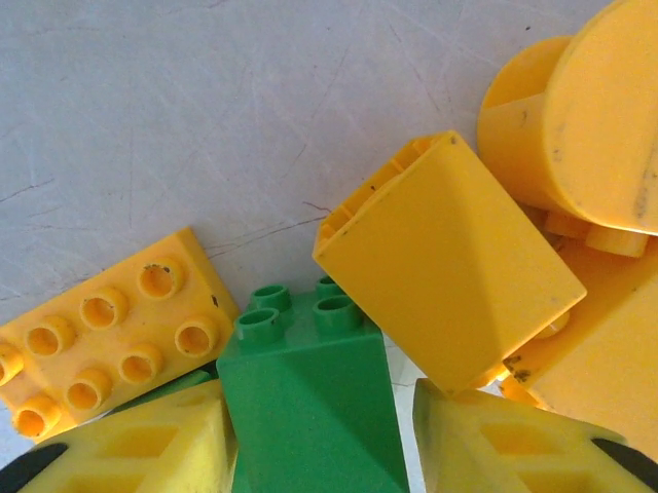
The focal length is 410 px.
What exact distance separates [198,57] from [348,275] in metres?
0.063

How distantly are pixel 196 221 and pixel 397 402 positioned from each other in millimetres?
72

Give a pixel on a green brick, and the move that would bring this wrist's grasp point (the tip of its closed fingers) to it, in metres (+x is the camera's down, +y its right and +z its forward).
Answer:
(309, 402), offset (-0.006, -0.003, -0.017)

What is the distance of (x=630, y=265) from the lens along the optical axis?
7.2cm

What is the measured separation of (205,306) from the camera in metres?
0.095

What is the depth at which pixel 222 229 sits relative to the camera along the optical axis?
101mm

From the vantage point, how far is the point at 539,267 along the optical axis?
0.228 ft

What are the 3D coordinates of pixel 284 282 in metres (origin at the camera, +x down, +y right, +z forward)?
(0.009, -0.010, 0.104)

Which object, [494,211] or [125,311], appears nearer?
[494,211]

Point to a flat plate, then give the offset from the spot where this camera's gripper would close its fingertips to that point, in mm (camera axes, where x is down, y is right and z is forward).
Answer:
[104, 344], offset (-12, -53, 4)

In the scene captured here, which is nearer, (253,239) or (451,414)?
(451,414)

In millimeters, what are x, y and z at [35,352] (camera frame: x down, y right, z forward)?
(25, -67, 93)

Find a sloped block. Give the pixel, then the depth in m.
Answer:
(452, 278), 0.070 m

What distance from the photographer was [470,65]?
0.300 feet

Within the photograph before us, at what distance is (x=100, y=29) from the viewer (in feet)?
0.299

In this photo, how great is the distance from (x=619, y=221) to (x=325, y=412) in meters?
0.061

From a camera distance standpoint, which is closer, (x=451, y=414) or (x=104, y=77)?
(x=451, y=414)

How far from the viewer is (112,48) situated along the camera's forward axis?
92mm

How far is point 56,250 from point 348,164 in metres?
0.078

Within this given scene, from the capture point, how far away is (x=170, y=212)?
10.0cm
